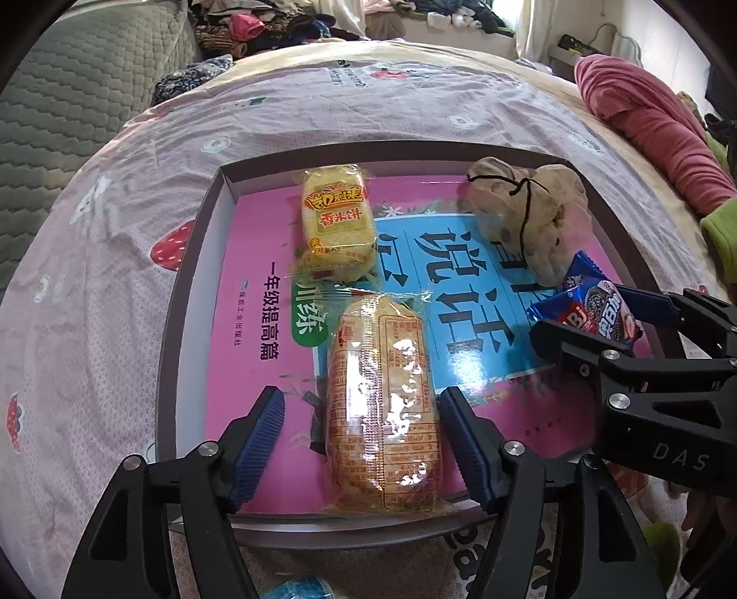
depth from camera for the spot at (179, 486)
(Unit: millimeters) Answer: Around 50 mm
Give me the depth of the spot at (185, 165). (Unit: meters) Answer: Around 0.233 m
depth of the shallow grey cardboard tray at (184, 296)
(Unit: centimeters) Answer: Around 12.8 cm
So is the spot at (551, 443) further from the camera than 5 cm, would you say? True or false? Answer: True
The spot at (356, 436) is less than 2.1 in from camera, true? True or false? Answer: False
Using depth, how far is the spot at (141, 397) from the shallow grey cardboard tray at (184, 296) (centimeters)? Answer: Around 6.8 cm
